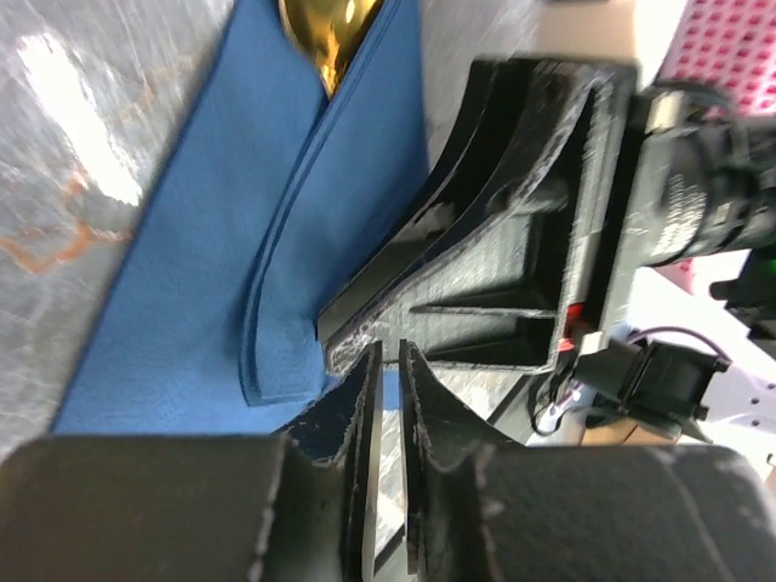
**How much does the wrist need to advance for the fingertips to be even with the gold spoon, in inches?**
2.7 inches.

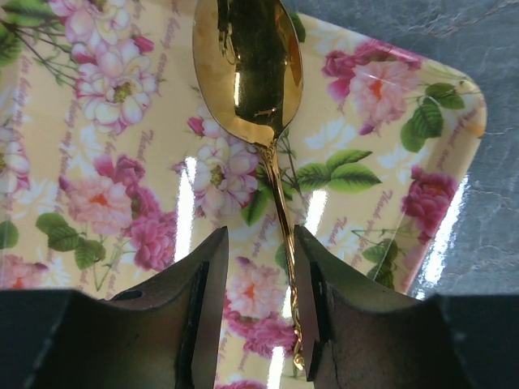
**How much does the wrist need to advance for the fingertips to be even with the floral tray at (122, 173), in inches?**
0.9 inches.

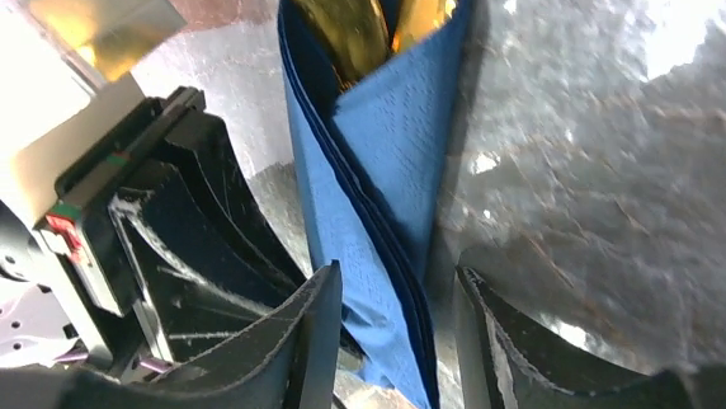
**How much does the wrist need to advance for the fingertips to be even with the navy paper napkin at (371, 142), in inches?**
0.8 inches.

